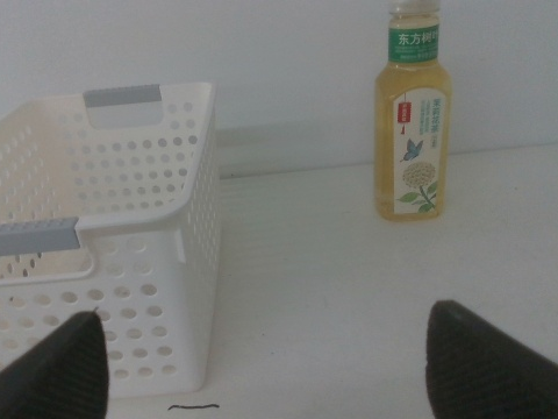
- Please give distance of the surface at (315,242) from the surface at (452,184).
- Going straight from the surface at (315,242) to the surface at (452,184) covers 0.180 m.
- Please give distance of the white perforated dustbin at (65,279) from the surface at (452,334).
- Going straight from the white perforated dustbin at (65,279) to the surface at (452,334) covers 0.227 m.
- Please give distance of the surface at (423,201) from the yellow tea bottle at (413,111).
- Going straight from the surface at (423,201) to the yellow tea bottle at (413,111) covers 0.092 m.
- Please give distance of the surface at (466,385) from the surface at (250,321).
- Going straight from the surface at (466,385) to the surface at (250,321) covers 0.310 m.
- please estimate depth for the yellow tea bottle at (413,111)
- By my estimate, the yellow tea bottle at (413,111) is 0.449 m from the camera.
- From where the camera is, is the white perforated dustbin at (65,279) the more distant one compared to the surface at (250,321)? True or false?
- false
